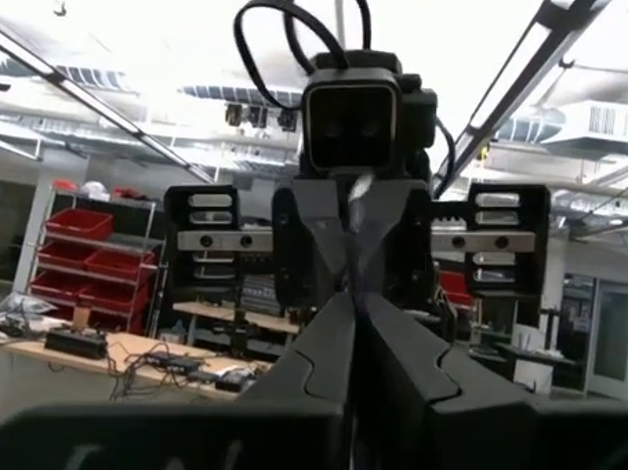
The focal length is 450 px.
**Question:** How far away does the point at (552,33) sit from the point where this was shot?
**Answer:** 5.7 ft.

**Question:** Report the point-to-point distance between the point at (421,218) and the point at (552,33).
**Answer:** 6.3 ft.

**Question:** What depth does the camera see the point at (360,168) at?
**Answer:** 0.8 ft.

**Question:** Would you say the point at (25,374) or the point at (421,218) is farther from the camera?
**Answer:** The point at (25,374).

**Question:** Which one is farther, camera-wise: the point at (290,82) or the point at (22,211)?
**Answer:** The point at (22,211).

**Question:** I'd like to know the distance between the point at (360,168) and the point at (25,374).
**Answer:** 11.7 ft.

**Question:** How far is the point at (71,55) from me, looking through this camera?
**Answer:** 12.6 ft.

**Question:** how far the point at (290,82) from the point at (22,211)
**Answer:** 11.1 ft.

